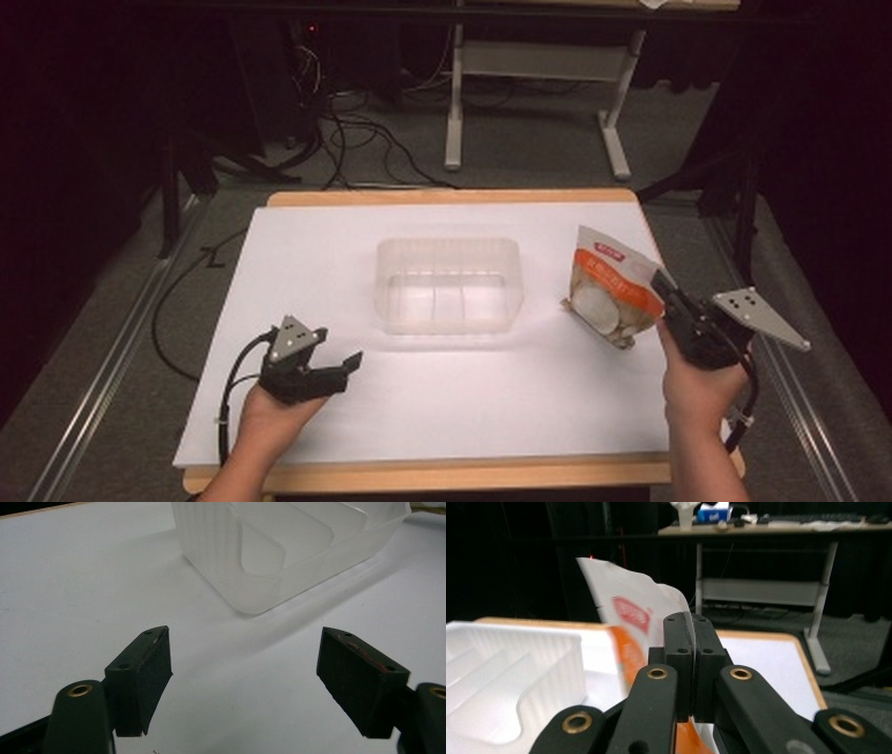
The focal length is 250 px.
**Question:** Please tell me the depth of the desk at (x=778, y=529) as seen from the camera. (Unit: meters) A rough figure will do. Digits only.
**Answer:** 1.1

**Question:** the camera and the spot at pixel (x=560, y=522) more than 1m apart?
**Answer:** yes

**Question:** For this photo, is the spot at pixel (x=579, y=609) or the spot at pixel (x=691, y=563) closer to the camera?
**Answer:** spot at pixel (x=579, y=609)

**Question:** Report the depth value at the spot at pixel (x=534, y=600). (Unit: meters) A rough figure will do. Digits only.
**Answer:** 1.6

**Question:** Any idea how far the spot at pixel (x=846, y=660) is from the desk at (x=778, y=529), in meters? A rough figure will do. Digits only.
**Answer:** 0.9

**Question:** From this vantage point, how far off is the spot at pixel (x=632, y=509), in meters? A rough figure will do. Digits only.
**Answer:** 1.8

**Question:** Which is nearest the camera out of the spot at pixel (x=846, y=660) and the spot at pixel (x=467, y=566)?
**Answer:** spot at pixel (x=467, y=566)

